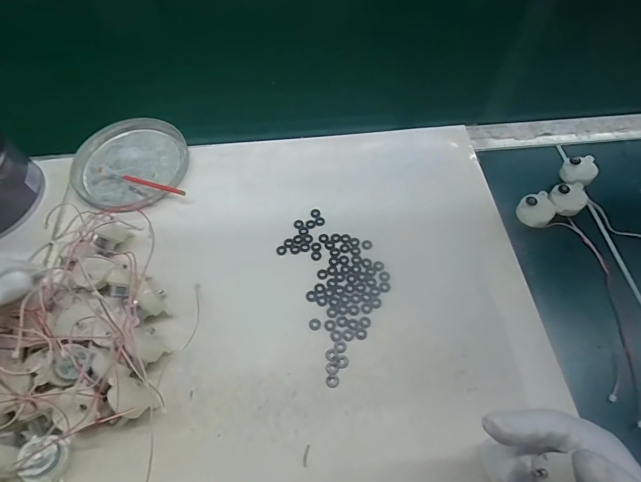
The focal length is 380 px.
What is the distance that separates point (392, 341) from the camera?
1.106 ft

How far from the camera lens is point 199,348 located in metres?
0.340

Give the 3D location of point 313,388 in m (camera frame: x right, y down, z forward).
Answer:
(-0.006, 0.124, 0.318)

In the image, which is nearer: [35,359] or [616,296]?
[35,359]

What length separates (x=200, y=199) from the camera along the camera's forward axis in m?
0.422

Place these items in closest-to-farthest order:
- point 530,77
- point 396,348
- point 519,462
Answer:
point 519,462, point 396,348, point 530,77

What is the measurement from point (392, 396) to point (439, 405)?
0.038 meters

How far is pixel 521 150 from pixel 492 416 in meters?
0.337

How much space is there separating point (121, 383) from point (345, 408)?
0.179 meters

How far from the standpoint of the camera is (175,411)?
311mm

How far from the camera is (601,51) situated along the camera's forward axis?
29.08 inches

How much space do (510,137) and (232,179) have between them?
0.331 m

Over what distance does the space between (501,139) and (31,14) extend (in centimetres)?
96.1

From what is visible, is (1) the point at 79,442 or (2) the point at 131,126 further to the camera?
(2) the point at 131,126

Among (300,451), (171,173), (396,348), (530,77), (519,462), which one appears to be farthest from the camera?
(530,77)

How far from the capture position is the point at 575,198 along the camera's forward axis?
1.240 ft

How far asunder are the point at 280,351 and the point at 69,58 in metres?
0.906

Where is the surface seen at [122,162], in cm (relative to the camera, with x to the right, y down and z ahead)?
(-23.6, -9.3, 45.1)

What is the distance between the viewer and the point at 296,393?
0.317 metres

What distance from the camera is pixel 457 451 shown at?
28.5 cm

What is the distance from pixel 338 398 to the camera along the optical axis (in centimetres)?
31.3

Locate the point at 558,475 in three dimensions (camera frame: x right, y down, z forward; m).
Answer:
(0.134, 0.131, 0.212)

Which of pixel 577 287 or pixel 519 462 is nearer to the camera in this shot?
pixel 519 462
